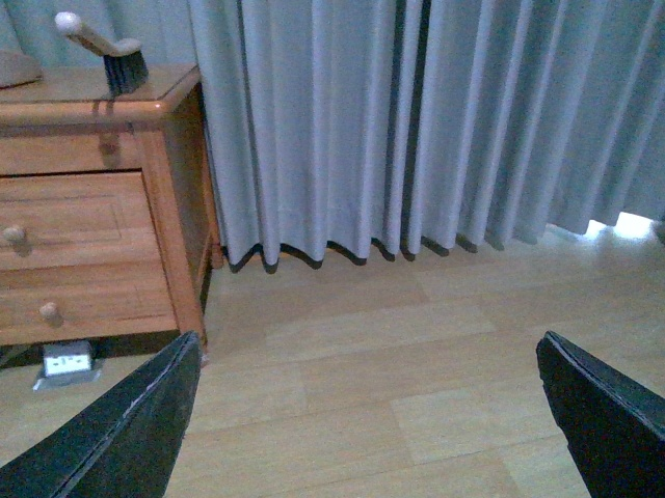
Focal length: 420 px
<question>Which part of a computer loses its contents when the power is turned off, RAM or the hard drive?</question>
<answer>RAM</answer>
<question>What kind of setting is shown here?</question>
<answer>It is an indoor room with a smooth, light brown floor.</answer>
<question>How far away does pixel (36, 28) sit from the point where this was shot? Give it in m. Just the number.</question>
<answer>0.779</answer>
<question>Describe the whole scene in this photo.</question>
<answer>A wooden piece of furniture with round knobs stands on the left, with a few items on top of it. Long curtains hang along the back, almost down to a smooth floor. Two dark gripper fingers reach in from the lower corners.</answer>
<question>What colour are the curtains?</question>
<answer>Greyish blue</answer>
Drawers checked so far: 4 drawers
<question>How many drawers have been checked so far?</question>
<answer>So far, 4 drawers have been checked.</answer>
